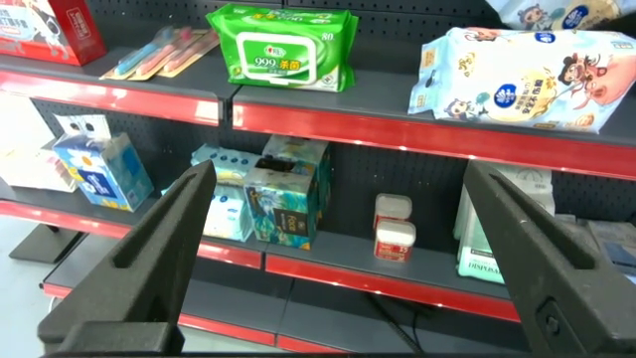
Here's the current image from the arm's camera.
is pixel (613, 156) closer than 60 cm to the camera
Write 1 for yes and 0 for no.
1
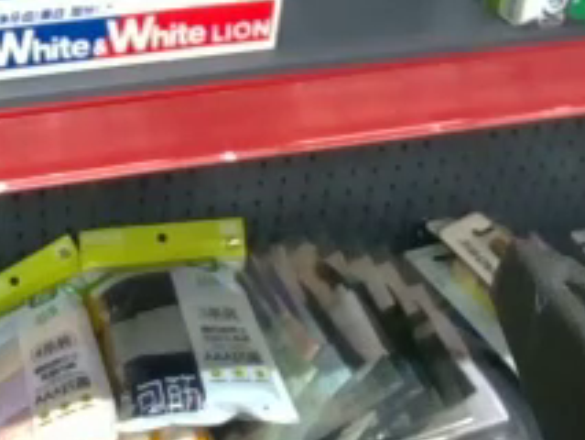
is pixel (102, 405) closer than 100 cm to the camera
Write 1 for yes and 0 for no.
1
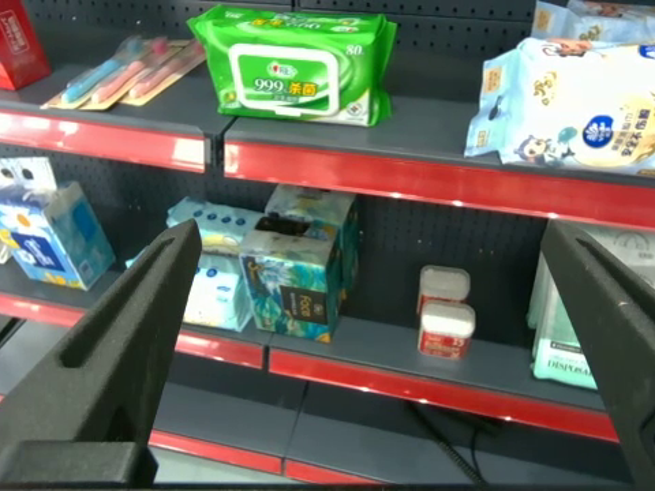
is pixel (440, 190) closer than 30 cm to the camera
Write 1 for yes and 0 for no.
0
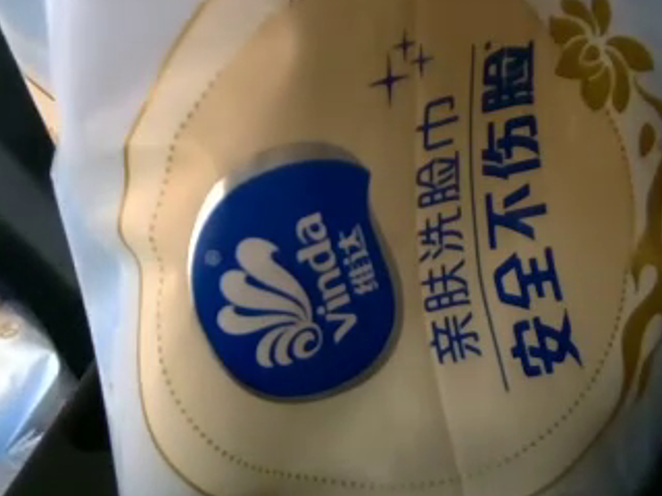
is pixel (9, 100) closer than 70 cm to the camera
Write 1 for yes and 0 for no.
1
